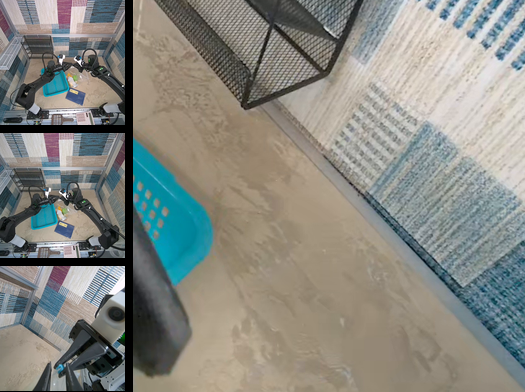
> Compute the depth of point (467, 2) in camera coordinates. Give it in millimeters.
514 millimetres
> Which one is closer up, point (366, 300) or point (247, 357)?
point (247, 357)
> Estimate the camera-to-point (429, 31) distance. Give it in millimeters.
543 millimetres
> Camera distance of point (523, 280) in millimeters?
572 millimetres
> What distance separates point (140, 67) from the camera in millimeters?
606 millimetres
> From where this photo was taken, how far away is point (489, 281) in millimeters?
594 millimetres
